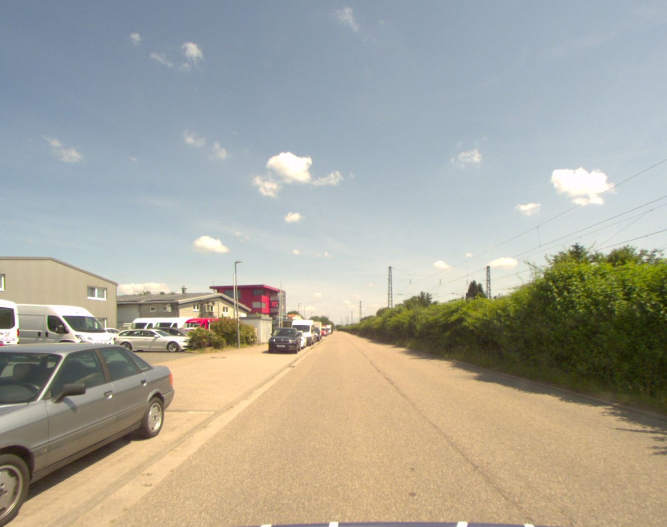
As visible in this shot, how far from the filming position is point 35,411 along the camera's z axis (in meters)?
3.34

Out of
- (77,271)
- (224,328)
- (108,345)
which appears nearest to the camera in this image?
(108,345)

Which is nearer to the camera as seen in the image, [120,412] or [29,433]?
[29,433]

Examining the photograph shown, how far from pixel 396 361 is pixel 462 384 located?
8.09 m

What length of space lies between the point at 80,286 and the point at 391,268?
40750mm

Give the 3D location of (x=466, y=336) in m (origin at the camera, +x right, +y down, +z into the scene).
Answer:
(5.85, 3.26, 16.40)

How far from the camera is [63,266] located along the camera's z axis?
3421cm

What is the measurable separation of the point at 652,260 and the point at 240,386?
40219 mm

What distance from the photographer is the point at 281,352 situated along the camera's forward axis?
25.3m

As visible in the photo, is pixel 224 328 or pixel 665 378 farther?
pixel 224 328

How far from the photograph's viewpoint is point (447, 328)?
2013 cm

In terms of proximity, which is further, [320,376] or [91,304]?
[91,304]

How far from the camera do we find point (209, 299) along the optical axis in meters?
52.3

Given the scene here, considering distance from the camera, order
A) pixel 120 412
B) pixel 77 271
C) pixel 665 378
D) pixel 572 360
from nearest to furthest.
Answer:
1. pixel 120 412
2. pixel 665 378
3. pixel 572 360
4. pixel 77 271

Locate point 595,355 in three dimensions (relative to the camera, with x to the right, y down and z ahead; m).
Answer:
(5.65, 1.99, 7.96)

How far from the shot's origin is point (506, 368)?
11.3 m

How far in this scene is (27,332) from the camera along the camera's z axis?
16.0 metres

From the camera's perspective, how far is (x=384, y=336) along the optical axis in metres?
42.3

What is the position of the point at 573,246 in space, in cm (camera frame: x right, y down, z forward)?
(2845, -168, 4616)

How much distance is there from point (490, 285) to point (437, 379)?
5279cm

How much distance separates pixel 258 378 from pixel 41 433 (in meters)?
9.62

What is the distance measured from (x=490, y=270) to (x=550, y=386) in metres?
55.3

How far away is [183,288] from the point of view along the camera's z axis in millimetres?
56721
